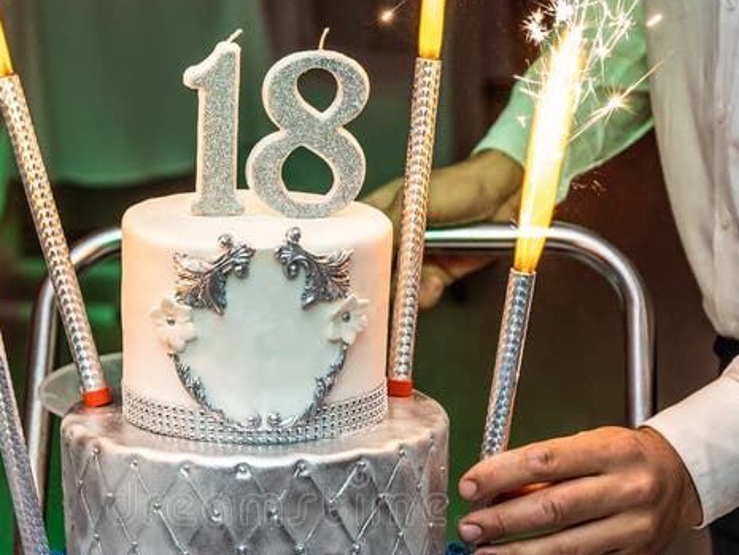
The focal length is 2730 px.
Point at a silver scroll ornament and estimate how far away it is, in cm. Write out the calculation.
Pixel: (215, 299)
Edges: (161, 337), (366, 299)
Span in the image = sqrt((366 - 161)^2 + (337 - 299)^2) = 208 px
Real span: about 11.0 cm
Distance = focal length * real span / span in the image = 2730 * 11.0 / 208 = 144.4 cm
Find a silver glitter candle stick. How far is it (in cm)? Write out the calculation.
Pixel: (413, 225)
Edges: (398, 396), (426, 56)
Span in the image = sqrt((426 - 398)^2 + (396 - 56)^2) = 341 px
Real span: about 19.6 cm
Distance = focal length * real span / span in the image = 2730 * 19.6 / 341 = 156.9 cm
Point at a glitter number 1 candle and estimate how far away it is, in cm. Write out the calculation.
Pixel: (216, 129)
Edges: (216, 213), (218, 42)
Span in the image = sqrt((218 - 216)^2 + (213 - 42)^2) = 171 px
Real span: about 9.3 cm
Distance = focal length * real span / span in the image = 2730 * 9.3 / 171 = 148.5 cm
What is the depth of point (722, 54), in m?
1.850
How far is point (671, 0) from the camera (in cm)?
193.1
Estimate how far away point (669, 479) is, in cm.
156.9
